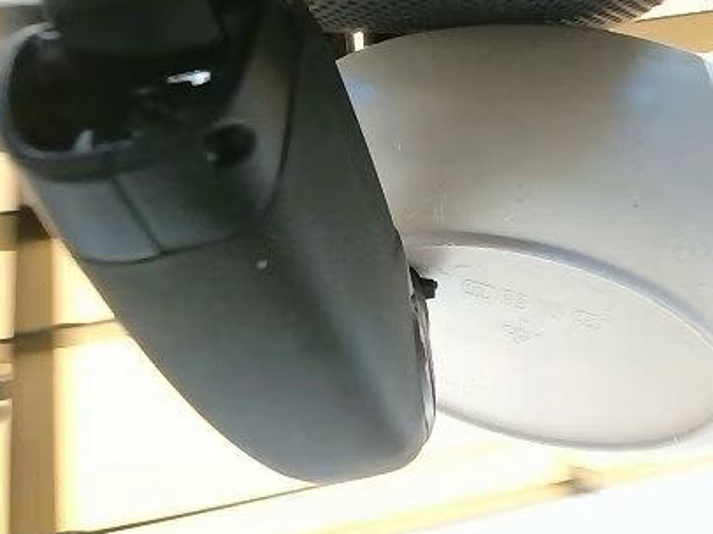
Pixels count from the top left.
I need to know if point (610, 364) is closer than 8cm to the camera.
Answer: nope
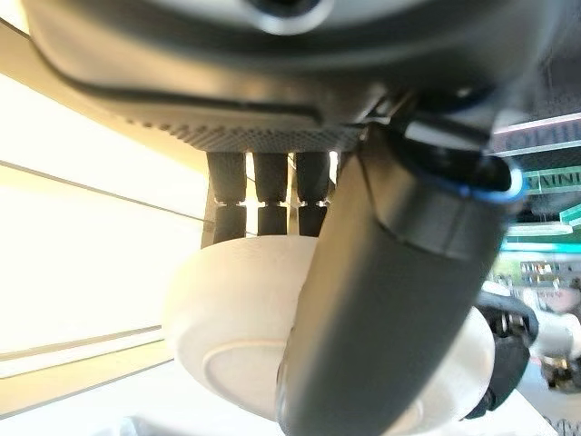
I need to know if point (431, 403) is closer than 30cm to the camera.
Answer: yep
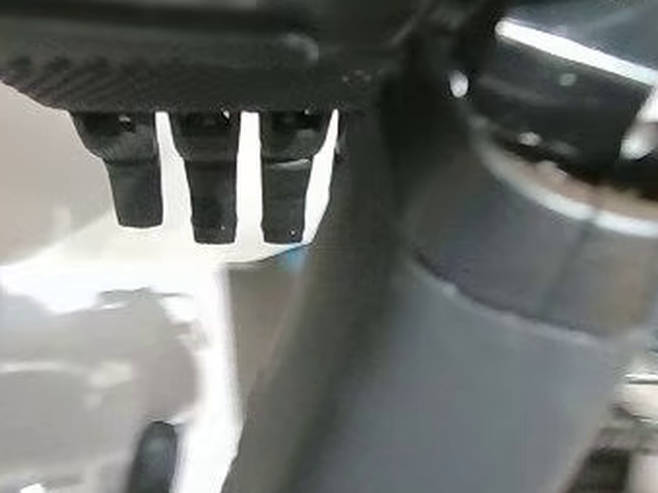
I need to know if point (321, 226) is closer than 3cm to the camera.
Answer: nope
